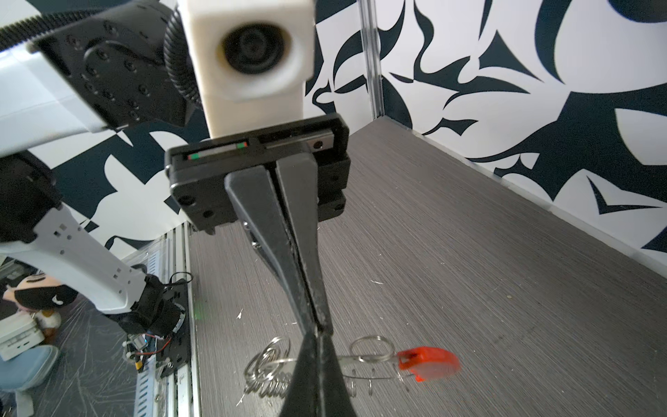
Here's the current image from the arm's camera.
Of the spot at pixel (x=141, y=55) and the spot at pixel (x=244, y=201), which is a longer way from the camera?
The spot at pixel (x=141, y=55) is farther.
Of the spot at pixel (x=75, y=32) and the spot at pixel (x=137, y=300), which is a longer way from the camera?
The spot at pixel (x=137, y=300) is farther.
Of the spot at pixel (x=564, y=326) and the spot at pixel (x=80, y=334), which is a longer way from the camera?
The spot at pixel (x=80, y=334) is farther.
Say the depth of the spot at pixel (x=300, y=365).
Looks like 74 mm.
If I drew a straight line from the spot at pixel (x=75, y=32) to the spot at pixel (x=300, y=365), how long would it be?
About 203 mm.
